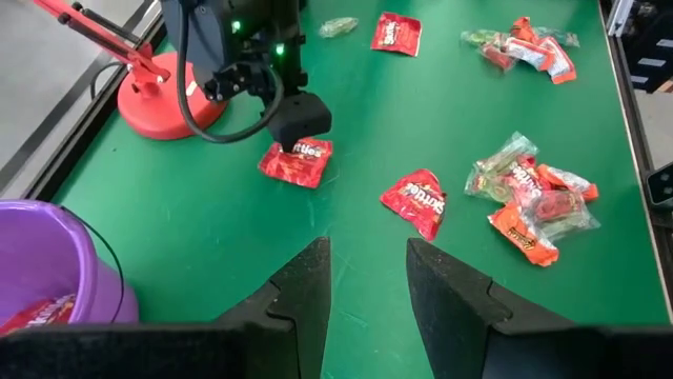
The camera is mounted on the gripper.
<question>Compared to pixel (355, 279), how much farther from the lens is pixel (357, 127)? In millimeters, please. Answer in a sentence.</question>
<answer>The difference in camera distance, pixel (357, 127) minus pixel (355, 279), is 96 mm.</answer>
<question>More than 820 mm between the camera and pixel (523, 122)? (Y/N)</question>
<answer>N.</answer>
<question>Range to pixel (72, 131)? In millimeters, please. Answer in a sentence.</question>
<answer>Pixel (72, 131) lies at roughly 445 mm from the camera.</answer>
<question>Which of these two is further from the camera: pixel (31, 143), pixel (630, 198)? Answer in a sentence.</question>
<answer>Of the pair pixel (31, 143) and pixel (630, 198), the one farther out is pixel (31, 143).</answer>
